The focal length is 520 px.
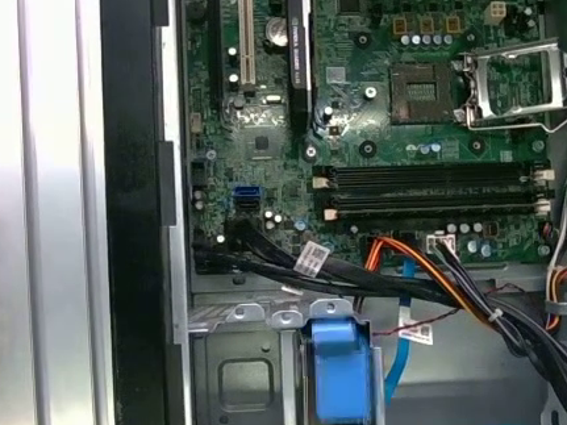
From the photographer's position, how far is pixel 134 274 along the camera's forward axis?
0.193 metres

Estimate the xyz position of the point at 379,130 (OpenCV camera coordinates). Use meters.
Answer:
(0.066, -0.056, 0.362)

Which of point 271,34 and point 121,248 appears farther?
point 271,34

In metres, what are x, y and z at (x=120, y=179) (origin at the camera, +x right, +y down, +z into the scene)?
(-0.060, -0.012, 0.196)

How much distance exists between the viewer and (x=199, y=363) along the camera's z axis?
358 mm

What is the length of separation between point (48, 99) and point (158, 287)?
247 millimetres

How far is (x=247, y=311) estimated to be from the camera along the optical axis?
8.16 inches

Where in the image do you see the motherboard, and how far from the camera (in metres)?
(412,66), 0.365 metres

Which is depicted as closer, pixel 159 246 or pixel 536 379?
pixel 159 246

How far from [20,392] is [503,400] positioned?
1.125 ft

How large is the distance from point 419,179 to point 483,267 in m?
0.079

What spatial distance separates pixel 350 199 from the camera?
34.3 cm

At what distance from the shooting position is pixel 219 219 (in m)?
0.354

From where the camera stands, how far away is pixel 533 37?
1.205ft

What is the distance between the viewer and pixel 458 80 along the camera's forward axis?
1.200 ft

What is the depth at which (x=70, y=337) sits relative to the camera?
364 mm
